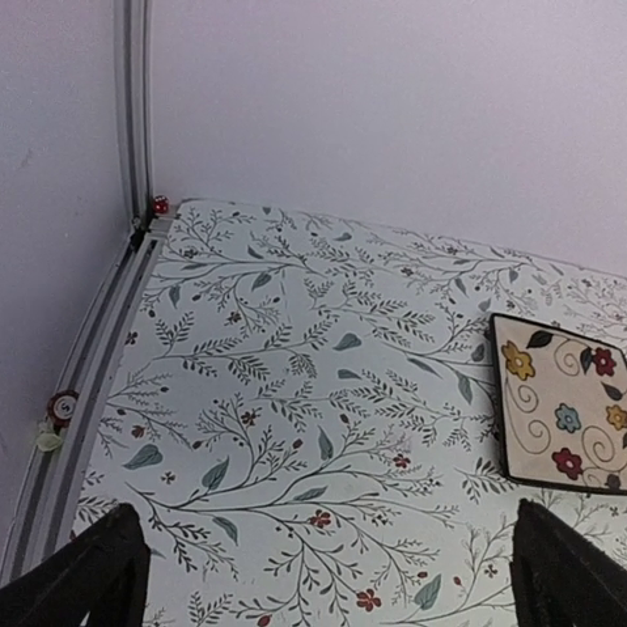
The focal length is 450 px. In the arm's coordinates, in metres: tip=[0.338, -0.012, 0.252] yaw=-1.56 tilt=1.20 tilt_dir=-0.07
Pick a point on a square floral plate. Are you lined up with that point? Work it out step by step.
Square floral plate: at (571, 412)
Where the gripper would land if lowered vertically: (261, 606)
Gap right in the image ~ 0.317 m
Gap up in the image ~ 0.184 m
Image right, in the arm's axes = (cos(yaw), sin(yaw)) = (cos(-1.56), sin(-1.56)) = (0.011, -1.000)
Image up, in the arm's axes = (-sin(yaw), cos(yaw)) = (1.000, 0.011)
Move = gap right * image right + gap up * image up = 0.317 * (0.011, -1.000) + 0.184 * (1.000, 0.011) = (0.187, -0.315) m
Target = tip + move = (0.338, -0.012) + (0.187, -0.315) = (0.525, -0.327) m
Length of the move = sqrt(0.187**2 + (-0.315)**2) = 0.366 m
Lined up (within 0.02 m)? 0.366 >= 0.02, so no
